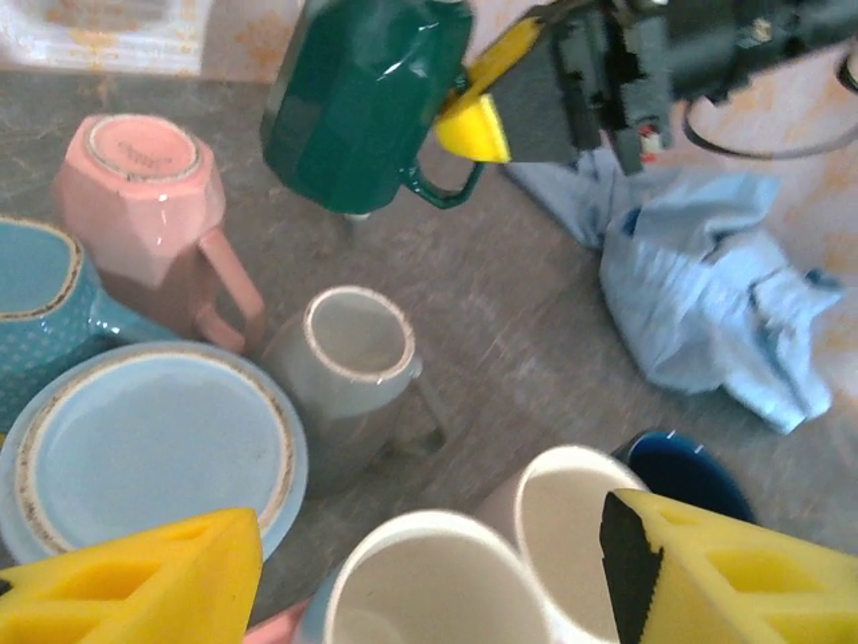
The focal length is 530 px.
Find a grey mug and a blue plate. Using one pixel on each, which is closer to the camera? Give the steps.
Grey mug: pixel (351, 362), depth ≈ 22.7 cm
Blue plate: pixel (148, 456), depth ≈ 18.8 cm
Comparison: 18.8 < 22.7
Closer to the camera: blue plate
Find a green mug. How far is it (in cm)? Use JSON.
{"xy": [362, 101], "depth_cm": 23.5}
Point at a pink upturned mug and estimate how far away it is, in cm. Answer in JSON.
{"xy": [134, 175], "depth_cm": 22.8}
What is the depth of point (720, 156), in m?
0.68
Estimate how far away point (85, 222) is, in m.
0.23
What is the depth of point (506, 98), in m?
0.24
